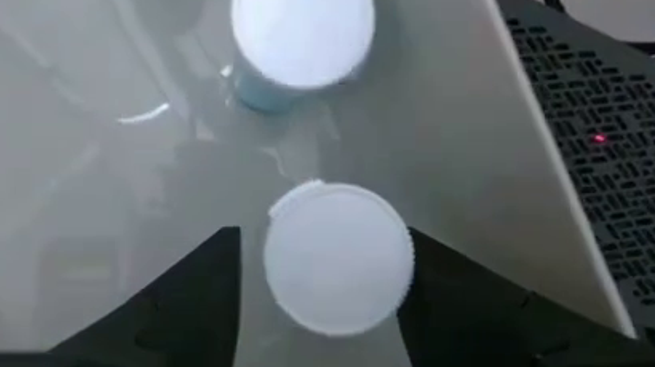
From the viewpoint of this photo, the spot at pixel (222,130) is 5.8 inches away.
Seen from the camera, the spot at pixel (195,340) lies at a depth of 2.6 inches.
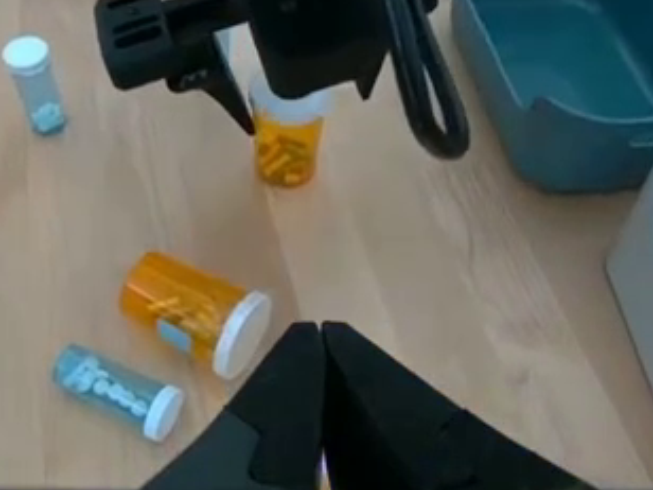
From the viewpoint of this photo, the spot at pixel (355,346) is 3.8 inches away.
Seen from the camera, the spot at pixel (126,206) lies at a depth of 15.8 inches.
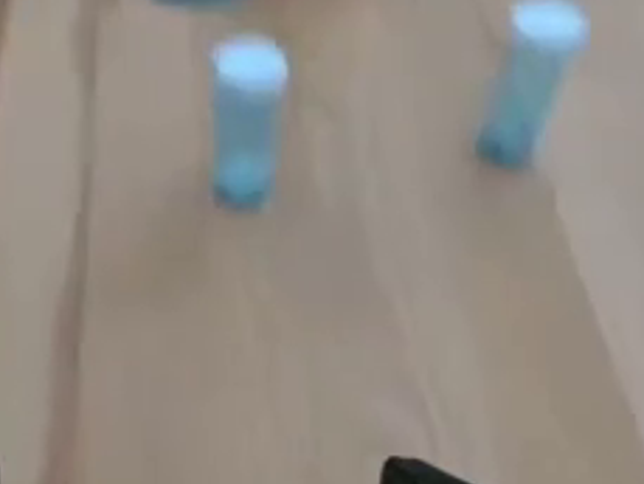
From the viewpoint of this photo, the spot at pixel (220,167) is 14.8 inches away.
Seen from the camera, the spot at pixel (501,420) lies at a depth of 12.7 inches.
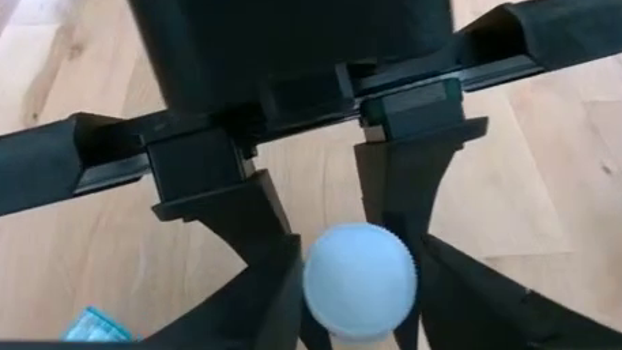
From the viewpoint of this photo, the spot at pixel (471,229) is 8.6 inches away.
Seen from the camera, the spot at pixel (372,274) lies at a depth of 3.9 inches.
